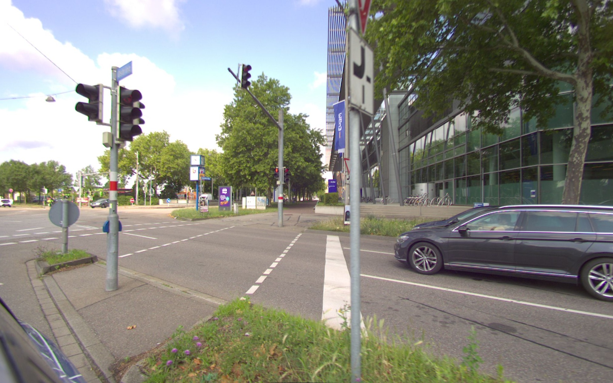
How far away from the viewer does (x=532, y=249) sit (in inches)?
210

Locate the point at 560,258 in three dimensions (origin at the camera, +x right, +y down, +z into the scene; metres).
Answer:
(4.17, 1.06, 5.13)

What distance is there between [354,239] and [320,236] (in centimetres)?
174

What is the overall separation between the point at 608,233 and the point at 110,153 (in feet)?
263

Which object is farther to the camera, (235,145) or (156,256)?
(235,145)

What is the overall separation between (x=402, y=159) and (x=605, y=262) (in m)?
49.2

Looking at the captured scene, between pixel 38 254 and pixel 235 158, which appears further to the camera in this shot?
pixel 235 158

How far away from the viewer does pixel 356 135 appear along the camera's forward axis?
29145mm

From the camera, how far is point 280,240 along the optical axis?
12.8 m

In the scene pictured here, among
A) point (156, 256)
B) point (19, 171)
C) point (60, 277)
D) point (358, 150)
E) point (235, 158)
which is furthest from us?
point (19, 171)

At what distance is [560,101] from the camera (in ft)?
40.7

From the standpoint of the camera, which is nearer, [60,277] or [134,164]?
[60,277]

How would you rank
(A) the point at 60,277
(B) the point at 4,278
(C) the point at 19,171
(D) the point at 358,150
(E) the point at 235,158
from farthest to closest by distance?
(C) the point at 19,171 → (E) the point at 235,158 → (D) the point at 358,150 → (B) the point at 4,278 → (A) the point at 60,277

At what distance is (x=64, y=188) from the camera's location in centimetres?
6975

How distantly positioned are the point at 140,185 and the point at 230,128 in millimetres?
40721

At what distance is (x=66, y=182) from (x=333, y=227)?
7326 centimetres

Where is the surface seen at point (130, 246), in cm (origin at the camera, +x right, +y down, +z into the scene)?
(-571, 181, 1059)

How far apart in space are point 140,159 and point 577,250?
76627 millimetres

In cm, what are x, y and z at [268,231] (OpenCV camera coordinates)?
(-171, 206, 1652)

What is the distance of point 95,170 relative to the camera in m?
65.4

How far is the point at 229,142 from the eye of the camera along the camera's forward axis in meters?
42.7

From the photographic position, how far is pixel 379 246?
1110 cm

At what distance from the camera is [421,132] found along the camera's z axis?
45.0 metres
